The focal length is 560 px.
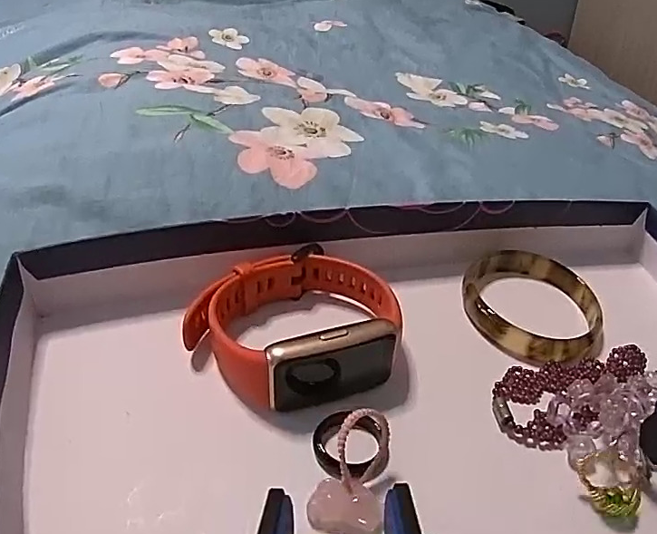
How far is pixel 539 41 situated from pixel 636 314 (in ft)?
3.453

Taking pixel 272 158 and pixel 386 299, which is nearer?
pixel 386 299

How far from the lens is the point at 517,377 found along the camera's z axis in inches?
7.43

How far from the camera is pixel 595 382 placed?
0.188 m

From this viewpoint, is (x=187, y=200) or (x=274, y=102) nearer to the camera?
(x=187, y=200)

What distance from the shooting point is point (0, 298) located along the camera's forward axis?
163 mm

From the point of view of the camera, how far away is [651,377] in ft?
0.617

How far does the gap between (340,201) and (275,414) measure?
0.261 metres

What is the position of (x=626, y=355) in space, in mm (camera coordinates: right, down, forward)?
(116, 31, 193)

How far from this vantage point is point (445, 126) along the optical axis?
0.602 metres

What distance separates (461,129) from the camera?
0.597 metres

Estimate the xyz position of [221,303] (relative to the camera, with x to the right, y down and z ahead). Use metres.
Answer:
(-0.037, 0.012, 0.190)

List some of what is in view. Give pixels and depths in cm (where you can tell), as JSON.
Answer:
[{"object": "mottled bangle", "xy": [540, 349]}, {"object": "black ring", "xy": [322, 453]}, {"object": "orange watch", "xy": [295, 331]}, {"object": "pink charm", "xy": [345, 509], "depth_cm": 13.9}, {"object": "floral blue bed", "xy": [241, 77], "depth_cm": 60.5}]

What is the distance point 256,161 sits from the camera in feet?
1.395

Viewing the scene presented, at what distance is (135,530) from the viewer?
13.4 centimetres

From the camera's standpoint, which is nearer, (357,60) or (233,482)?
(233,482)

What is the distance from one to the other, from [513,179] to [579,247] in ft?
0.809

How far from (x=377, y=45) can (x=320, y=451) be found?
0.881 metres
